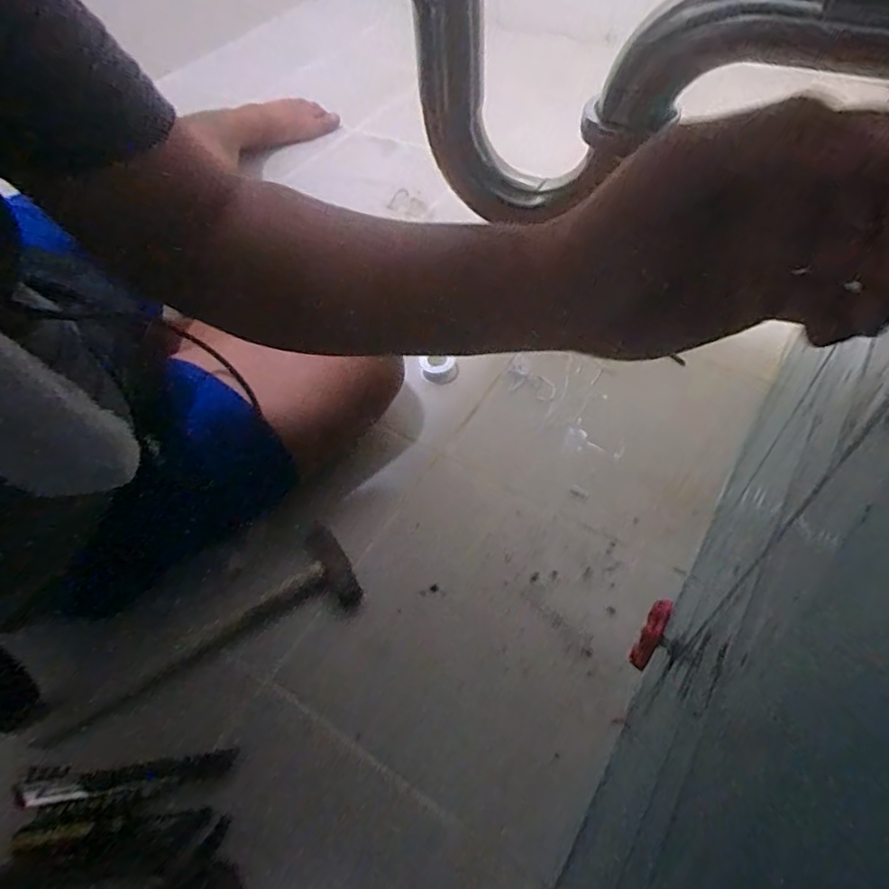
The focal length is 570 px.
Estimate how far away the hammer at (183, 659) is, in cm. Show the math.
Edge pixels: (46, 749), (332, 532)
Physical span parallel to the image plane: about 33.6 cm
Apparent span = sqrt((332 - 46)^2 + (749 - 532)^2) = 359 px
Distance = focal length * physical span / apparent span = 570 * 33.6 / 359 = 53.3 cm
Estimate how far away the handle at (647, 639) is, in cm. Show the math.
Edge pixels: (669, 599), (636, 669)
Physical span parallel to the image plane: about 5.3 cm
Apparent span = sqrt((669 - 636)^2 + (669 - 599)^2) = 77 px
Distance = focal length * physical span / apparent span = 570 * 5.3 / 77 = 39.2 cm
